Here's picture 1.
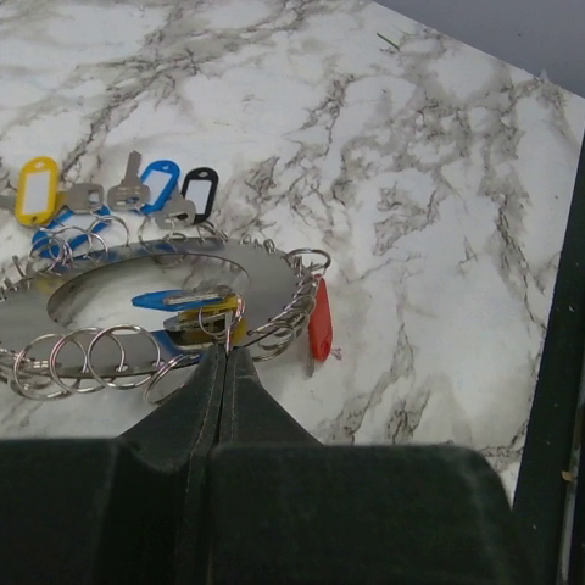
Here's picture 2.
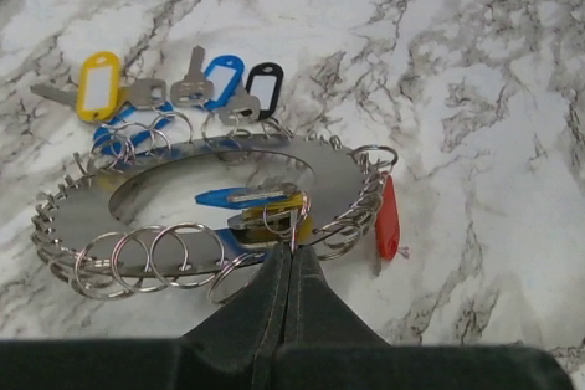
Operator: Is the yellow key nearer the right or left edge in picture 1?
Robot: left
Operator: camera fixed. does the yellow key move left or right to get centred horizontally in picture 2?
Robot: right
